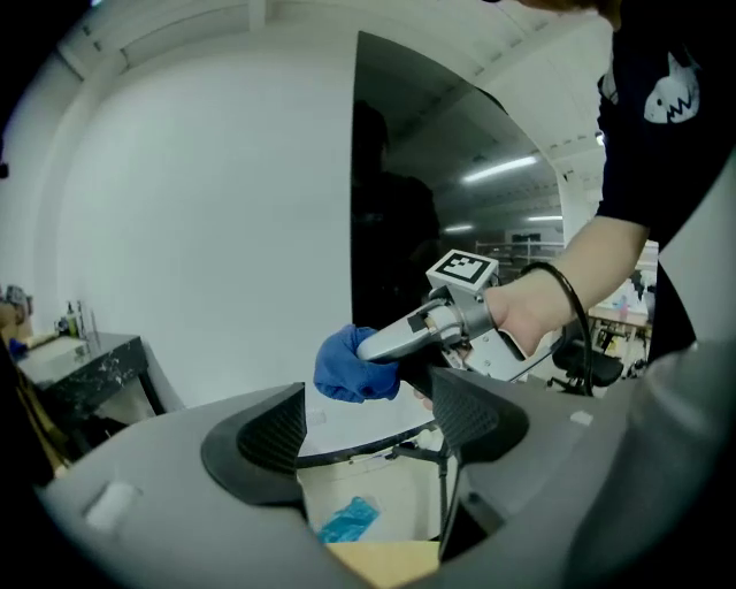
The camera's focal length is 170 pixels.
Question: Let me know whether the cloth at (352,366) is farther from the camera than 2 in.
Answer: Yes.

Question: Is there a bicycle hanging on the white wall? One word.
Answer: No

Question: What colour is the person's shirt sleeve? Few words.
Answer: Black or very dark navy

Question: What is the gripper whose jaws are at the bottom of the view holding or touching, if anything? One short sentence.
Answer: Its jaws are open and it isn't holding anything.

